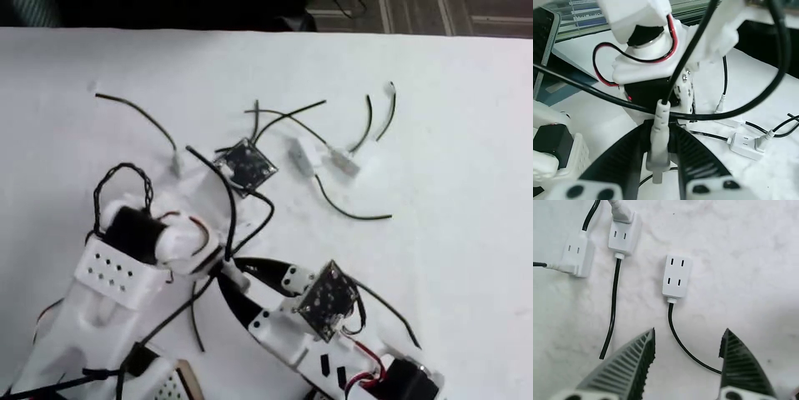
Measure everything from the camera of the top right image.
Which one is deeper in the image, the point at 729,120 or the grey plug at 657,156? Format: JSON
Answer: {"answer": "point at 729,120"}
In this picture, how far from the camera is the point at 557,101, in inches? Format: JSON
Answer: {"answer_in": 13.1}
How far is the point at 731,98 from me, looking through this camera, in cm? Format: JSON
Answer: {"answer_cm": 33.9}
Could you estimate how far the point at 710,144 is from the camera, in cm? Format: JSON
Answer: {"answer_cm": 27.8}
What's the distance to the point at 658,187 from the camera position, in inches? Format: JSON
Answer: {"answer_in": 9.3}
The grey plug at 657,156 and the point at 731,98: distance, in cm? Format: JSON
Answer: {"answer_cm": 25.0}
